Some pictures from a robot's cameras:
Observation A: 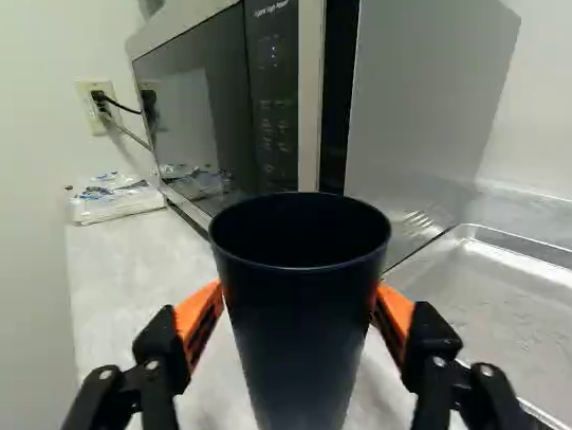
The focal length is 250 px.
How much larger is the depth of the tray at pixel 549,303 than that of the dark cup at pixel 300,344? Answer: Around 7.1 in deeper.
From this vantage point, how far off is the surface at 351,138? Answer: Maybe 7.4 in.
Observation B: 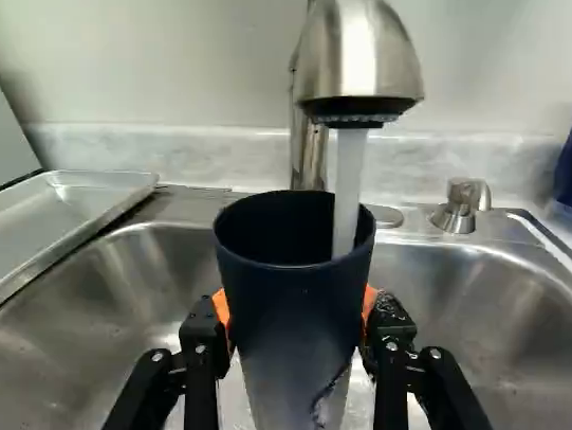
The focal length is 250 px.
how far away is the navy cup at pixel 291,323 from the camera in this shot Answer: Estimated at 3.8 in.
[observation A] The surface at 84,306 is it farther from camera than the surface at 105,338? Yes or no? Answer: Yes
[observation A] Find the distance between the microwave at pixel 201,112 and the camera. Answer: Estimated at 12.3 in.
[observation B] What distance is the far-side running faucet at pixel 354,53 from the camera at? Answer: About 3.8 in from the camera.
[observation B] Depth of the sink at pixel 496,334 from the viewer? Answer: Roughly 10.9 in.
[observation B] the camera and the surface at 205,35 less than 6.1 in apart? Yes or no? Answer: No
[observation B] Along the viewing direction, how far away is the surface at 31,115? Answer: About 19.4 in from the camera.
